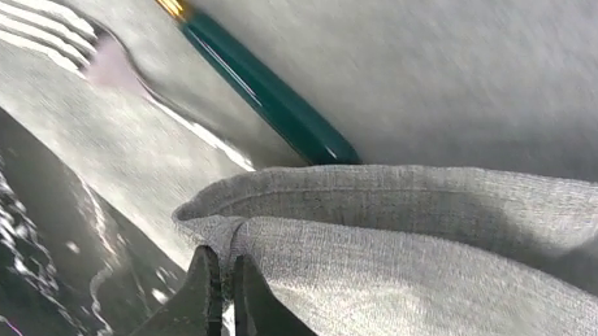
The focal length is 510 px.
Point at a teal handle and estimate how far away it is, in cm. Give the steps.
Location: (303, 127)
Edges: (189, 18), (339, 163)
Apparent size = √((339 - 189)² + (163 - 18)²) = 209 px
Physical size ≈ 7.5 cm
Distance from the camera = focal length × physical size / apparent size = 510 × 7.5 / 209 = 18.3 cm
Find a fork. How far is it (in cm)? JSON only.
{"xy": [29, 22], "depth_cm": 19.7}
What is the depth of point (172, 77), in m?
0.195
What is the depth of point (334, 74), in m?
0.181
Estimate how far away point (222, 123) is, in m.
0.199
